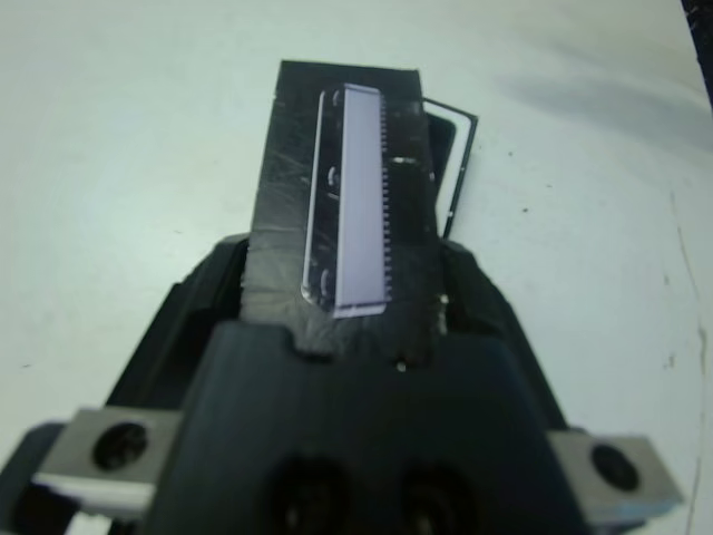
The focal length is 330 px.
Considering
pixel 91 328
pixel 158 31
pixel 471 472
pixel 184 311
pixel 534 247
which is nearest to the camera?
pixel 471 472

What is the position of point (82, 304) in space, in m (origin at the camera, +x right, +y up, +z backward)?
(-0.121, -0.017, -0.156)

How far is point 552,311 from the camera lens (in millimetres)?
176

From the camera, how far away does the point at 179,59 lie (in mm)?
235

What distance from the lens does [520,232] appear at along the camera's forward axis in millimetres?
196

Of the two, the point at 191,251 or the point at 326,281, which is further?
the point at 191,251

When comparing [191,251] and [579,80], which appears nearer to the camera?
[191,251]

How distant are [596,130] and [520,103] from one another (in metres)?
0.057

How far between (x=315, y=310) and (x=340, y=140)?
0.177 feet

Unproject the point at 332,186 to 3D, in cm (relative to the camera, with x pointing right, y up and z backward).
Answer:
(-0.1, 2.4, -9.4)

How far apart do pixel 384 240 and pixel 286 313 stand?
32 mm

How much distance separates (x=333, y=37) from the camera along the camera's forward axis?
0.262 m

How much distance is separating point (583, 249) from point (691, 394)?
0.294ft

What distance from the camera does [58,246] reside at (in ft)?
0.550

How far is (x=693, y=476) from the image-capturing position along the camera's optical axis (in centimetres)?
14.3

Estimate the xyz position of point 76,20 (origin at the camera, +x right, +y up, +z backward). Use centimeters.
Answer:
(-20.8, 19.9, -25.4)

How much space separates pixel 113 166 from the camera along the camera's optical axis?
19.4 cm

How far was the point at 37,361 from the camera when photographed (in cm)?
14.5

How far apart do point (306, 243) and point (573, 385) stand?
0.156 m

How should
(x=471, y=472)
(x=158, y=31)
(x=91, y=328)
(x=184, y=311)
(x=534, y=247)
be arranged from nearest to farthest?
1. (x=471, y=472)
2. (x=184, y=311)
3. (x=91, y=328)
4. (x=534, y=247)
5. (x=158, y=31)

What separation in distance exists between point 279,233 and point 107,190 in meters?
0.155

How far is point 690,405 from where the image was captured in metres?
0.158
